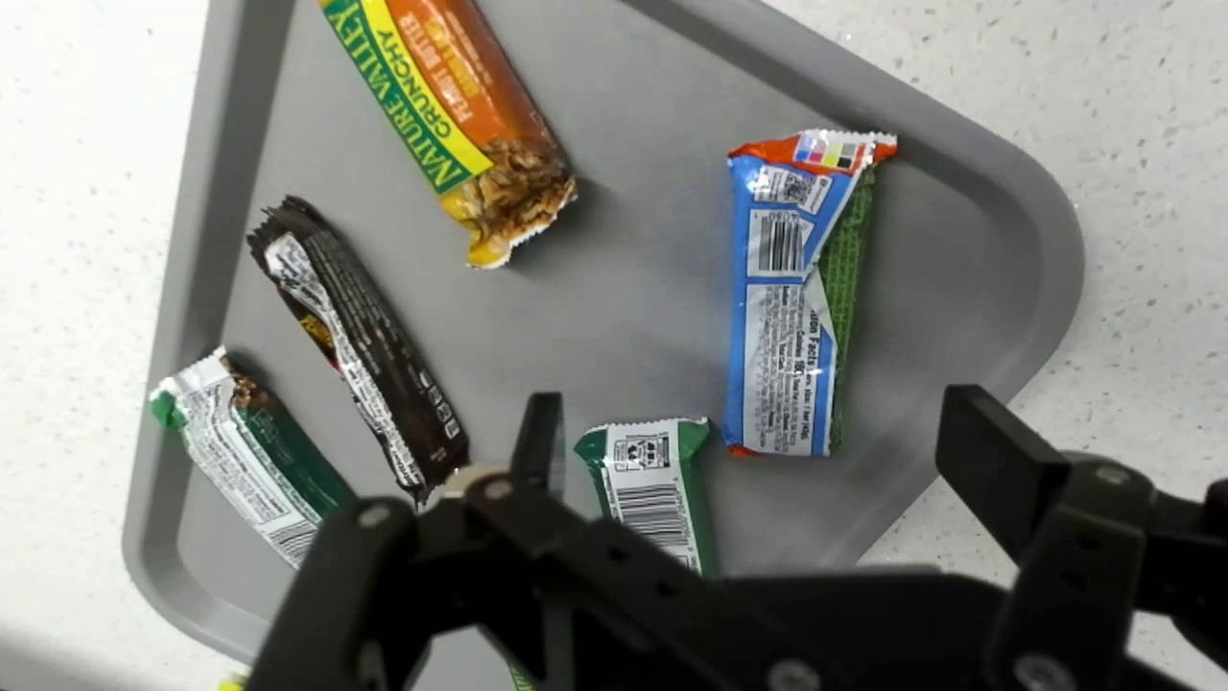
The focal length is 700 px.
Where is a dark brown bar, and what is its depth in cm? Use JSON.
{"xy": [360, 345], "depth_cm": 27.3}
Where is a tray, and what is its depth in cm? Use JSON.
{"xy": [652, 288], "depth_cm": 26.7}
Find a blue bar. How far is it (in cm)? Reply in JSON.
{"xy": [782, 326], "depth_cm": 24.7}
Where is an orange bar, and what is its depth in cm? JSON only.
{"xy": [465, 121], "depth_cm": 22.3}
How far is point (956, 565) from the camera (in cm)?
30.6
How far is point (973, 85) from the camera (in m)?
0.222
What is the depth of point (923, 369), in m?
0.265
